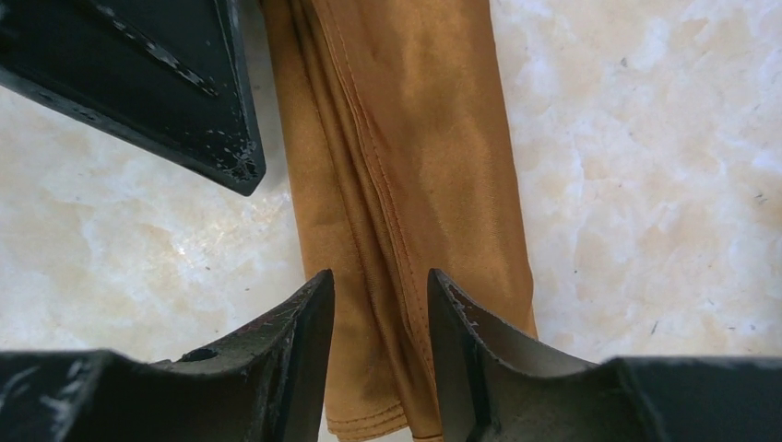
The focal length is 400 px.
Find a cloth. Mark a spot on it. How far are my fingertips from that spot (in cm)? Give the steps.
Where the fingertips would meet: at (380, 278), depth ≈ 14.9 cm
Cloth: at (400, 157), depth ≈ 16.3 cm
Forward = object depth − fingertip depth = 16.3 − 14.9 = 1.4 cm
Right of the fingertips ≈ 0.8 cm
Down from the fingertips ≈ -4.8 cm
Total distance = √(forward² + right² + down²) = √(1.4² + 0.8² + (-4.8)²) = 5.1 cm
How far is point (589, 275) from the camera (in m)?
0.190
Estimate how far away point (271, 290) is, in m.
0.171
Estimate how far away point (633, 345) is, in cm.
19.6
